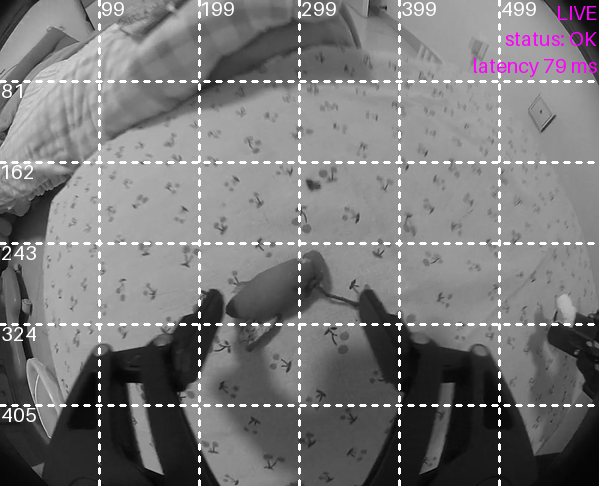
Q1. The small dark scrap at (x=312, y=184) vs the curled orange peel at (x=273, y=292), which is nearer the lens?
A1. The curled orange peel

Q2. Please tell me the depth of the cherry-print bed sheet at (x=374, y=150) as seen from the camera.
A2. About 17.2 cm

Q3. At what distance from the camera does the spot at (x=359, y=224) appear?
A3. About 14.9 cm

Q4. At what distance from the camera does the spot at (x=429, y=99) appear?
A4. About 19.7 cm

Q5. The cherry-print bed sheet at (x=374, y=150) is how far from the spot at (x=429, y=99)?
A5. About 13.0 cm

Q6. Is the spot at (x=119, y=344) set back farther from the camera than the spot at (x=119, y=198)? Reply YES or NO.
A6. NO

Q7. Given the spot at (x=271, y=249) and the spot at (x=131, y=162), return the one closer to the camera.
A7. The spot at (x=271, y=249)

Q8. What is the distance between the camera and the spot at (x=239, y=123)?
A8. About 18.8 cm

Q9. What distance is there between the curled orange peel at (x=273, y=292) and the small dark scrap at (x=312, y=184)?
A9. About 8.3 cm

